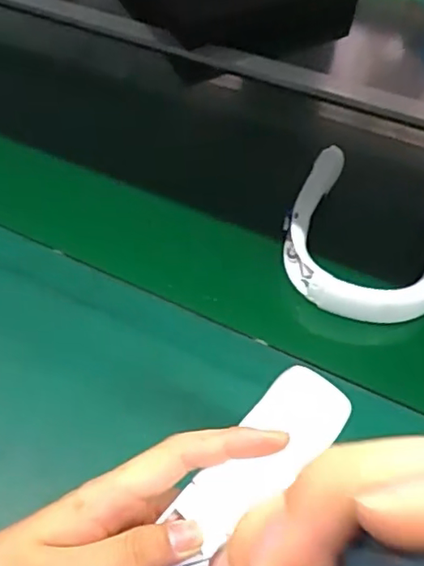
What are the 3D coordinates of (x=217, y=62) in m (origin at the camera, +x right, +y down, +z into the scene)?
(0.002, -0.322, 0.905)

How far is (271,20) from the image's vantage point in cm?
88.2

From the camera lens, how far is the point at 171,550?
0.820 ft

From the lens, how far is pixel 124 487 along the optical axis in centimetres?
25.5

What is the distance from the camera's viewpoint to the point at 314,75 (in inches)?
35.36

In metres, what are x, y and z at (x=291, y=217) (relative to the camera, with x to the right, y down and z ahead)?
(0.081, -0.065, 0.628)

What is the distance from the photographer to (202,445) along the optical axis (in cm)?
26.3

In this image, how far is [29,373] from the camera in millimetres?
583

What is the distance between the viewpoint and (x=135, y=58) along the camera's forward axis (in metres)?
0.979

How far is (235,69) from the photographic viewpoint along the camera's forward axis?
2.942ft

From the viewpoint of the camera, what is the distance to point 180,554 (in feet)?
0.820

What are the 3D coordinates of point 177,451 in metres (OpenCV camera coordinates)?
(-0.017, 0.082, 0.262)
